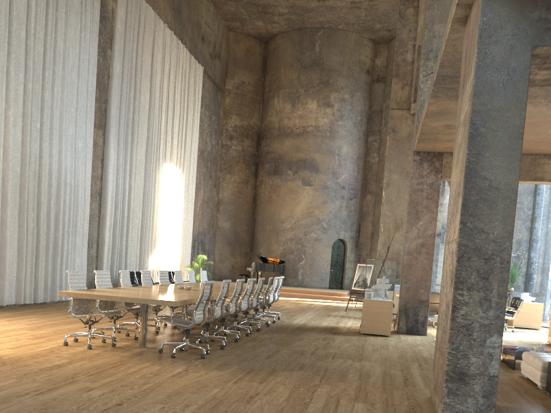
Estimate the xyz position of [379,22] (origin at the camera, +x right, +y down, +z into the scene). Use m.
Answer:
(4.27, -7.49, 26.74)

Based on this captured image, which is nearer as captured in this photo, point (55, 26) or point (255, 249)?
point (55, 26)

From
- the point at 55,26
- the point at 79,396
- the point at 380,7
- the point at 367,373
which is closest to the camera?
the point at 79,396

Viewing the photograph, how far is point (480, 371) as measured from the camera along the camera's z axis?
5.17 m

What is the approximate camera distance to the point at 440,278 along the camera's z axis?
25685 mm

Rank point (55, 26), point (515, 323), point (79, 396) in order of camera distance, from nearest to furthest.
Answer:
point (79, 396) < point (55, 26) < point (515, 323)

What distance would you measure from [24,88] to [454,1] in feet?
30.7

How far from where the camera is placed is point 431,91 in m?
8.87

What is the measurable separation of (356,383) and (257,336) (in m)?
3.90

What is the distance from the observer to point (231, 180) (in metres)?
28.2

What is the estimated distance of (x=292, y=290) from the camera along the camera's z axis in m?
24.5

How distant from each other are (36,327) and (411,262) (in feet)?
24.9

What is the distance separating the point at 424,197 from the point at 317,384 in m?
7.32

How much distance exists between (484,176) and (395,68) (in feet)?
51.9

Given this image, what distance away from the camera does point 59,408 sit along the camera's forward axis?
466cm

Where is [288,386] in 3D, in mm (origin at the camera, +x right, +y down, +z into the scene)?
(145, 1919, 6249)

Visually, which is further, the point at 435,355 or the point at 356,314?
the point at 356,314

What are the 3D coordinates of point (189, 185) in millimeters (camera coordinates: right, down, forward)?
(-3271, -771, 23116)

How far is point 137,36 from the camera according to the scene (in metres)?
18.2

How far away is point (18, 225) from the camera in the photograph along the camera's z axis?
12.4 m

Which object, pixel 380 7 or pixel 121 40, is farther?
pixel 380 7

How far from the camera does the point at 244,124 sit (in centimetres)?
2871

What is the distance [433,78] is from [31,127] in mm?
8384
